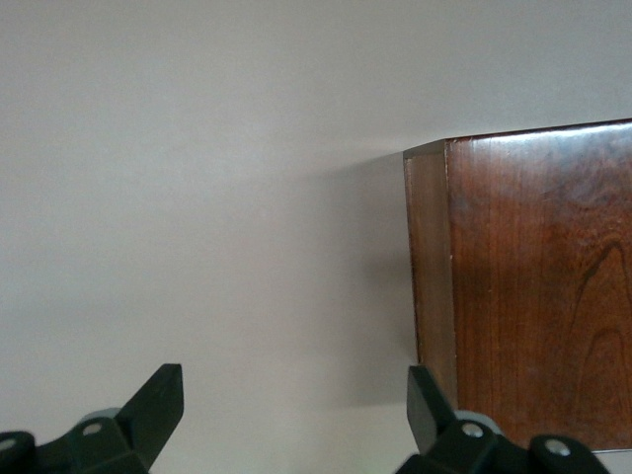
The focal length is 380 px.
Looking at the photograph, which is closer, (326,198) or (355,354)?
(326,198)

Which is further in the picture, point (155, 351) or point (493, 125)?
point (155, 351)

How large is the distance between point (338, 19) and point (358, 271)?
14.61 inches

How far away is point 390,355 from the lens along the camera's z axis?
0.626 m

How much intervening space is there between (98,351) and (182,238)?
0.248m

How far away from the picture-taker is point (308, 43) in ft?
1.807

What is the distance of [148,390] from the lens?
0.127 m

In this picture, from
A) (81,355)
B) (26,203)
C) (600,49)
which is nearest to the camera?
(600,49)

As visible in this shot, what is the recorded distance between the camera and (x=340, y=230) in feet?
1.949

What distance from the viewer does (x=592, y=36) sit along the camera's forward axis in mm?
535

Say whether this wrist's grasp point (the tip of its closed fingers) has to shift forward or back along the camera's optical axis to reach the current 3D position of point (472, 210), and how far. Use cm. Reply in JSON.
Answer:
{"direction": "forward", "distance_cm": 20.7}

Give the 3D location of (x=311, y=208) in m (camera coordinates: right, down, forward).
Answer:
(-0.012, -0.050, 0.590)

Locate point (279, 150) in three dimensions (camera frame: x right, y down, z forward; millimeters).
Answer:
(-59, -137, 577)

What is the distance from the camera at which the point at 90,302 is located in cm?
62.7

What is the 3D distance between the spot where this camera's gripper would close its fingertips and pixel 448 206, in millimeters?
268

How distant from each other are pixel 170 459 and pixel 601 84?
0.915m

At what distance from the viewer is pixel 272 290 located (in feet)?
2.015

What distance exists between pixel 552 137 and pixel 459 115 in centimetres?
22.0

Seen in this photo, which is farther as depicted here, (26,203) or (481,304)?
(26,203)

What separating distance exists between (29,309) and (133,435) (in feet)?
2.214

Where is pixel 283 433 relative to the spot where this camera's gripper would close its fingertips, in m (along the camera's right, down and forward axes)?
(-0.050, 0.268, 0.492)

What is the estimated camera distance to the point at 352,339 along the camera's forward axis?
623 mm

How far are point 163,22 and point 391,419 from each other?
28.27 inches

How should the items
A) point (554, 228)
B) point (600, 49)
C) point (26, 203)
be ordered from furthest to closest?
point (26, 203) → point (600, 49) → point (554, 228)

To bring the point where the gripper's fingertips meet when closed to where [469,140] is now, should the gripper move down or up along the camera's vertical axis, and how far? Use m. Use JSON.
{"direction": "up", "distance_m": 0.158}

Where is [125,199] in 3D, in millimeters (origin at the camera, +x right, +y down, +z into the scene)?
(-303, -65, 598)

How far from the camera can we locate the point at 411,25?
54.2cm
